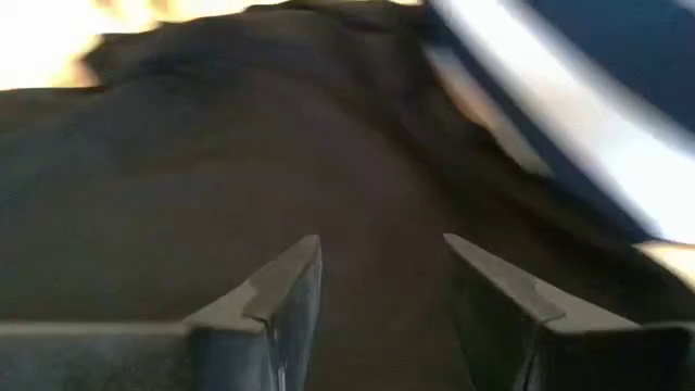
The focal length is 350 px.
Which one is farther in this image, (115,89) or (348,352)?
(115,89)

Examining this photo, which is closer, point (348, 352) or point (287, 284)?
point (287, 284)

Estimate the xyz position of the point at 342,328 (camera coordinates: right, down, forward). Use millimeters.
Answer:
(-2, 94, 252)

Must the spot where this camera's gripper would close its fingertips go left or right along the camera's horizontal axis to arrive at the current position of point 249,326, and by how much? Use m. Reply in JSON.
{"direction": "left", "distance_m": 0.026}

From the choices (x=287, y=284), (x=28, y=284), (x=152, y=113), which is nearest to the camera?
(x=287, y=284)

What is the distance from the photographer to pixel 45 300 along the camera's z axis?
239mm

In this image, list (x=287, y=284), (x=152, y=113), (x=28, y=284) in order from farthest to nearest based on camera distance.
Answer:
1. (x=152, y=113)
2. (x=28, y=284)
3. (x=287, y=284)

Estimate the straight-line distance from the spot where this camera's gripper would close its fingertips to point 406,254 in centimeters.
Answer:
17.9

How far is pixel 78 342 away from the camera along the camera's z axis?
0.114 ft

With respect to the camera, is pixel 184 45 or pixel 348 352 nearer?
pixel 348 352

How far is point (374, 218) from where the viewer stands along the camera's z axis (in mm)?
293

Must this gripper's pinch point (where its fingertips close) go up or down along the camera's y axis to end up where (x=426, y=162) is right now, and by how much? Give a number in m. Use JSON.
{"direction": "up", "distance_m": 0.050}

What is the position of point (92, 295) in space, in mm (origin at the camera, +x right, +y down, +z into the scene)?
(-176, 69, 244)

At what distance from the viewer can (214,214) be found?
280mm

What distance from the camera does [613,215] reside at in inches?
10.27

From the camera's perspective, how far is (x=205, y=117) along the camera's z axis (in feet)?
1.05

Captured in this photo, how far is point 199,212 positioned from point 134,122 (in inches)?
4.28

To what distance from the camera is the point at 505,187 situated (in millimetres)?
313

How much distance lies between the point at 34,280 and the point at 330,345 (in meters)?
0.21

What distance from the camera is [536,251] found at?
290 millimetres

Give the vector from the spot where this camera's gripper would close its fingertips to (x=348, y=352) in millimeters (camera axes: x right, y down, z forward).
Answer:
(-9, 90, 136)

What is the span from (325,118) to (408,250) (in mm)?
147

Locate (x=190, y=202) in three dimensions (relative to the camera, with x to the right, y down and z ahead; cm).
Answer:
(-12.4, 0.5, 28.2)

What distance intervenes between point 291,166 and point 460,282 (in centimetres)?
23.3

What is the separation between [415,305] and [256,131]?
201 millimetres

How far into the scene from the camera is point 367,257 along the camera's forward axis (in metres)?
0.28

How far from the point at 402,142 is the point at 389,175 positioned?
4.2 cm
